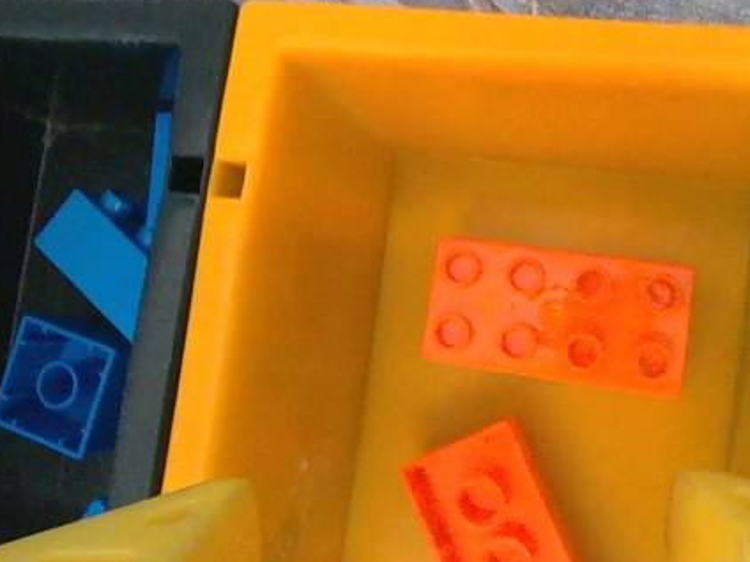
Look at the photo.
Operator: Because of the flat orange plate at (558, 315), which side of the frame is the risky lane, right or left?
Robot: right
Operator: Which half of the picture would contain the part of the flat orange plate at (558, 315), left or right, after a flip that keeps the left and right edges where they are?
Robot: right
